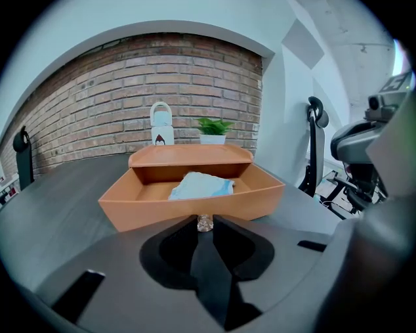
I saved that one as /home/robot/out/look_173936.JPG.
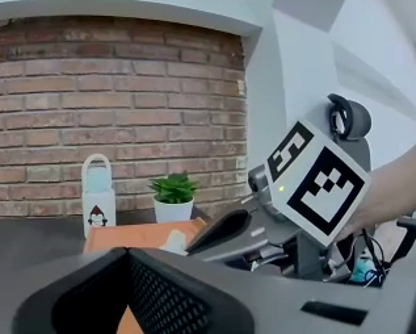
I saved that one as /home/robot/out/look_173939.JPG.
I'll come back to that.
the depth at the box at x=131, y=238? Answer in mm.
354 millimeters
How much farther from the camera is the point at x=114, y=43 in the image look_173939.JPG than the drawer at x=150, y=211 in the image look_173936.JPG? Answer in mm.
440 millimeters
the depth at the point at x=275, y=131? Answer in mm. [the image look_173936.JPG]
533 millimeters
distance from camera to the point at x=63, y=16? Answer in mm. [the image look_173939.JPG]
436 millimeters
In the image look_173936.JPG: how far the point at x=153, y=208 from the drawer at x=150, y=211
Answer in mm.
9 millimeters
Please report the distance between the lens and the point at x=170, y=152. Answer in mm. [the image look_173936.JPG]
226 millimeters
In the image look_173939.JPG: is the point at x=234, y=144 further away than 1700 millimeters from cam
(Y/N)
N
